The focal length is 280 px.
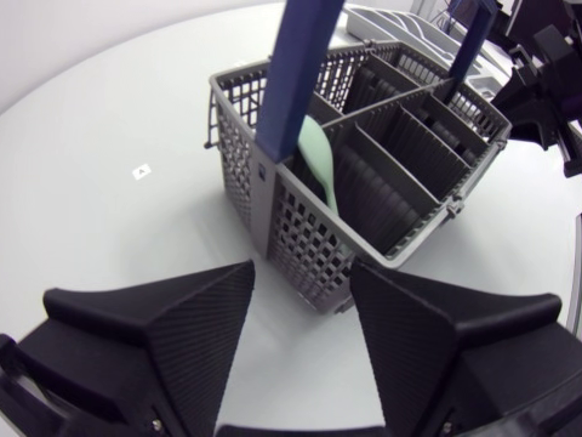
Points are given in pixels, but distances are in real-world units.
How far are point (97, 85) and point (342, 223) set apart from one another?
1.420 feet

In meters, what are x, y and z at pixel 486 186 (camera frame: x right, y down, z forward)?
(0.267, -0.039, 0.305)

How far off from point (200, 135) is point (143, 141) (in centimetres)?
6.7

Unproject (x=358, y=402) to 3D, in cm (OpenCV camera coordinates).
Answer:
(4.8, 14.0, 16.9)

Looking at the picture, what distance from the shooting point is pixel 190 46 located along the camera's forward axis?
387 millimetres

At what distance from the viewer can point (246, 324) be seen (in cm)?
19.3

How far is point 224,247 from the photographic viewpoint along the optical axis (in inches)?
8.72

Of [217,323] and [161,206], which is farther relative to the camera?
[161,206]

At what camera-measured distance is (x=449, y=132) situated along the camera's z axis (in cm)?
19.6

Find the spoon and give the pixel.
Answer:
(323,158)

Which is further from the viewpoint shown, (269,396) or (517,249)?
(517,249)

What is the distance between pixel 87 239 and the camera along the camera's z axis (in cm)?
20.3

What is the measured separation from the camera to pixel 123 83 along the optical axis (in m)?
0.319

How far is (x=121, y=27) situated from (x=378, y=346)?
2.071ft

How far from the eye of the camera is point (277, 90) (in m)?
0.099

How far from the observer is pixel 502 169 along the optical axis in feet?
1.092

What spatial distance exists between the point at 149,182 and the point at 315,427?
0.839 feet

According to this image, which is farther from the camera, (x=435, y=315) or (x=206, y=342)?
(x=206, y=342)
